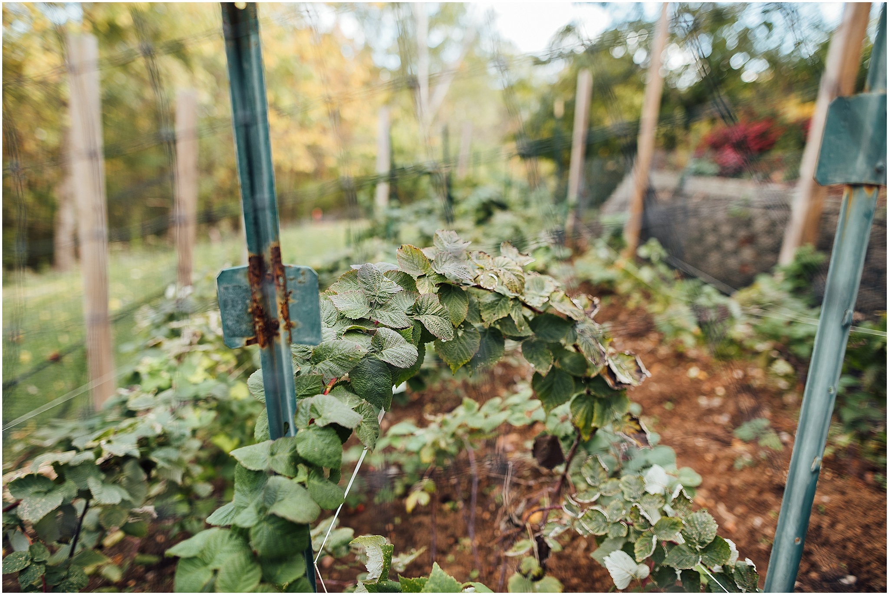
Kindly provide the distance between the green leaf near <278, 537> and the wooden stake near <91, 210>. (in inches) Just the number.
81
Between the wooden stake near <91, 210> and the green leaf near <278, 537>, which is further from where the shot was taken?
wooden stake
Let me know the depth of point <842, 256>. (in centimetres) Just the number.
82
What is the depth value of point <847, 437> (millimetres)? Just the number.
1685
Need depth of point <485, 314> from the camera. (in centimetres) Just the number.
84
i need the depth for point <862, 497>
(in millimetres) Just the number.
1479
